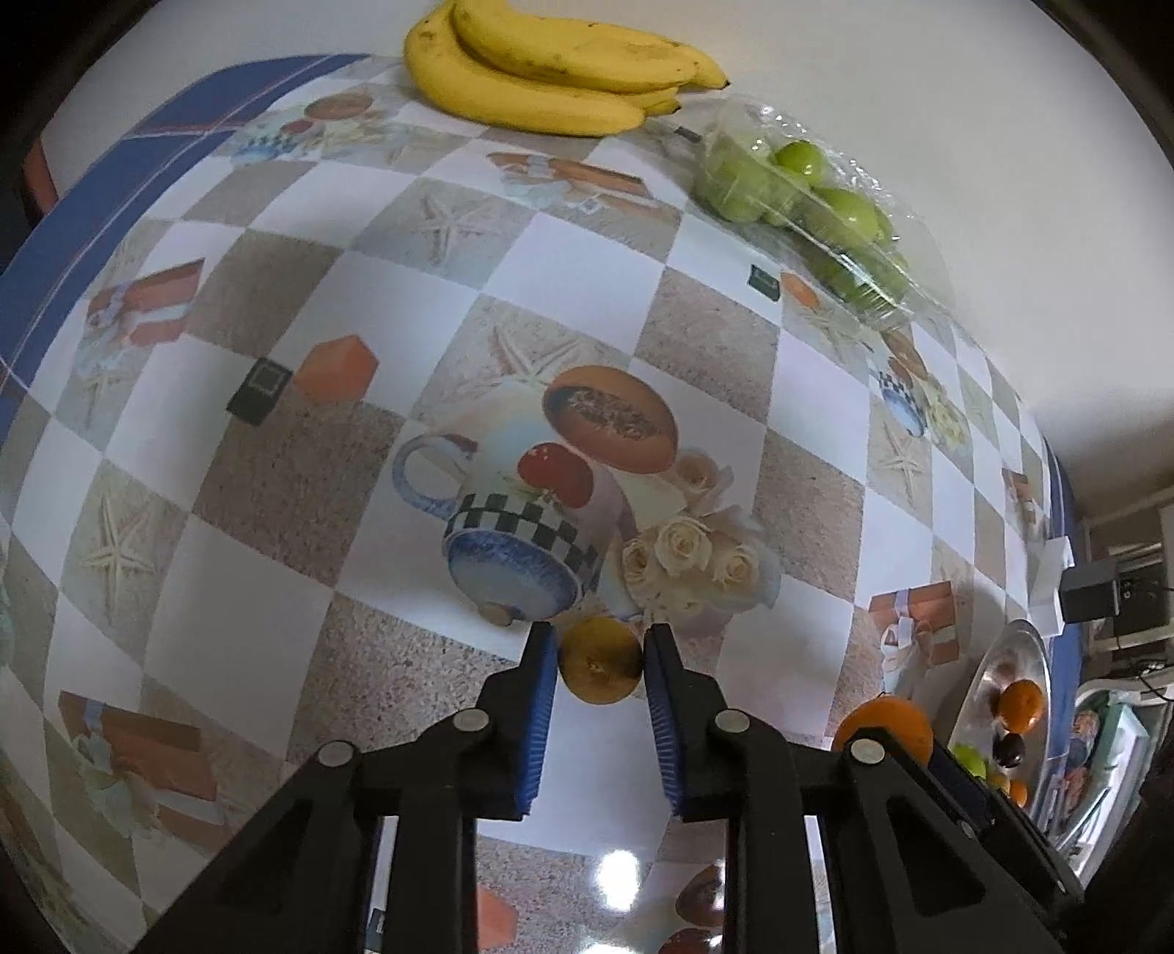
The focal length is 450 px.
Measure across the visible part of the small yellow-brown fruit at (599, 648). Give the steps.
True size ≈ 2.6 cm
Endpoints: (597, 615), (603, 705)
Size in the image = √((603 - 597)² + (705 - 615)²) = 90 px
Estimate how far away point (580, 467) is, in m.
0.154
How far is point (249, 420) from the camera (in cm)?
12.2
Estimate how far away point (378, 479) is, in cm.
13.3
